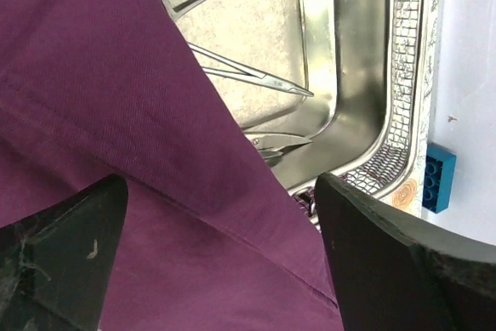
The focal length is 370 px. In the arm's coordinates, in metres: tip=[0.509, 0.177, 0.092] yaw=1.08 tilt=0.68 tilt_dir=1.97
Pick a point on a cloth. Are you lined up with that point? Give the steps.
Cloth: pixel (87, 65)
Spot straight below the gripper: (156, 119)
Offset right in the image ≈ -0.047 m
Offset up in the image ≈ 0.053 m
Image right, in the arm's axes = (cos(yaw), sin(yaw)) = (cos(1.08), sin(1.08)) = (0.471, 0.882)
Image up, in the arm's axes = (-sin(yaw), cos(yaw)) = (-0.882, 0.471)
Move = offset right * image right + offset up * image up = -0.047 * (0.471, 0.882) + 0.053 * (-0.882, 0.471) = (-0.069, -0.016) m
New position = tip + move = (0.509, 0.177) + (-0.069, -0.016) = (0.440, 0.161) m
Length of the move = sqrt((-0.069)^2 + (-0.016)^2) = 0.071 m
Lined up (within 0.02 m)? 0.071 >= 0.02, so no
